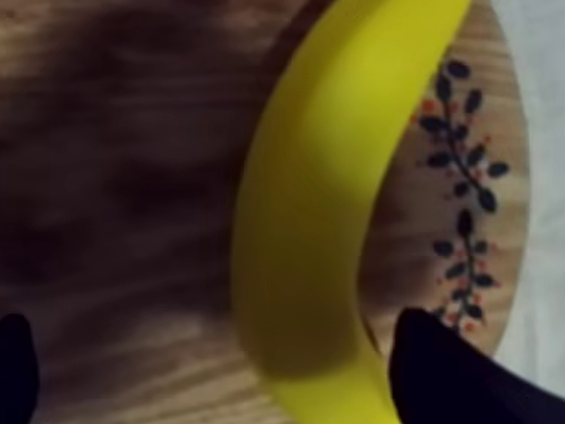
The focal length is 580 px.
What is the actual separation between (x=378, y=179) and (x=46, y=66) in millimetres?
87

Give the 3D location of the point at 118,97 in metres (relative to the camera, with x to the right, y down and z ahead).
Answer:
(-0.042, -0.029, 0.142)

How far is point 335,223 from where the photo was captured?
5.08 inches

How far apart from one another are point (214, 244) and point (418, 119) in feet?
0.218

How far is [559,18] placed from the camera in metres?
0.165

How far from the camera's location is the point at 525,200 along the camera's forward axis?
168 millimetres

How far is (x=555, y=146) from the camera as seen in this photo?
17.9cm

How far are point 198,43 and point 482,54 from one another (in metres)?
0.078

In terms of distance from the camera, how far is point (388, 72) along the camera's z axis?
0.120m

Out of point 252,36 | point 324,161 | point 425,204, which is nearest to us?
point 324,161

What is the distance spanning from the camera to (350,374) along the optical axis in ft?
0.490

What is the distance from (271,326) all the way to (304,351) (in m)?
0.011

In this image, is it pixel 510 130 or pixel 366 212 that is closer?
pixel 366 212

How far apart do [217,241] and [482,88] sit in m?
0.087

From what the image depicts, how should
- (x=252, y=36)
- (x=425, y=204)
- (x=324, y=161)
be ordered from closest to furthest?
(x=324, y=161), (x=252, y=36), (x=425, y=204)

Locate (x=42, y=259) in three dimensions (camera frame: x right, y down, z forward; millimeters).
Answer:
(-67, 13, 151)

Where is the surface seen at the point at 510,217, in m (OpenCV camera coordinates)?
(0.071, 0.002, 0.169)

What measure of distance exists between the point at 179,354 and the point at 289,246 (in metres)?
0.062

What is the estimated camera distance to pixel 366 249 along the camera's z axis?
167 millimetres

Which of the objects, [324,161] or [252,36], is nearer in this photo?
[324,161]

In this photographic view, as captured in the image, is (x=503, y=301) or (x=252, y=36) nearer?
(x=252, y=36)

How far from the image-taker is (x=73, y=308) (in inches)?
6.20

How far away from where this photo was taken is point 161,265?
0.159 metres
